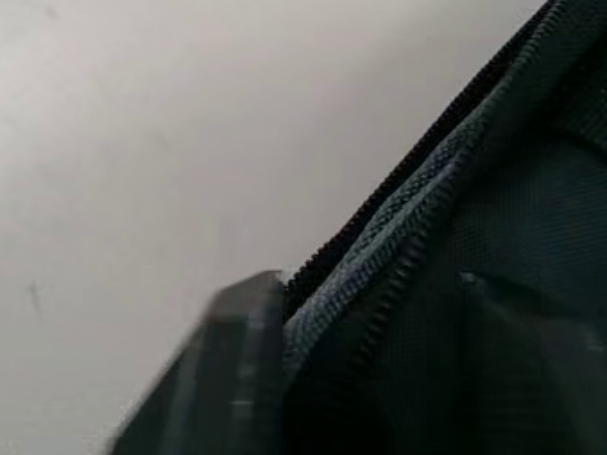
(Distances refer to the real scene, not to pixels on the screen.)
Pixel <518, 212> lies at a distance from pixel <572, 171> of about 0.011 m.
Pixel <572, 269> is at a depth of 0.095 m.
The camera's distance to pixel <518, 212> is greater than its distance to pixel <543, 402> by 0.033 m.
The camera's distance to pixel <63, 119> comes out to 0.135 m.
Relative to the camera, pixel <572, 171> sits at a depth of 0.101 m.
